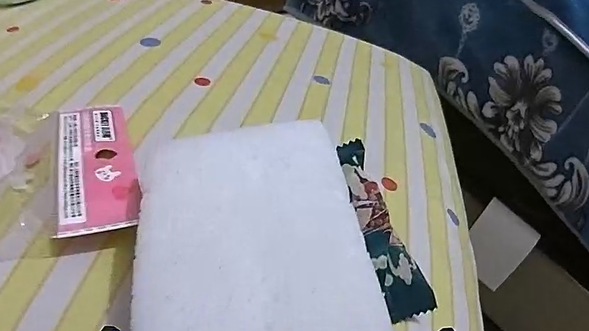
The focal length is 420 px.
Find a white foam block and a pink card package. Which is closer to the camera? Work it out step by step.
White foam block: pixel (260, 320), depth ≈ 10.4 cm
Pink card package: pixel (97, 173), depth ≈ 16.3 cm
Depths: 10.4 < 16.3
Answer: white foam block
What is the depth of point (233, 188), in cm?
13.1
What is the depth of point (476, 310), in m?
0.192
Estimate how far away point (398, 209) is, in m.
0.205
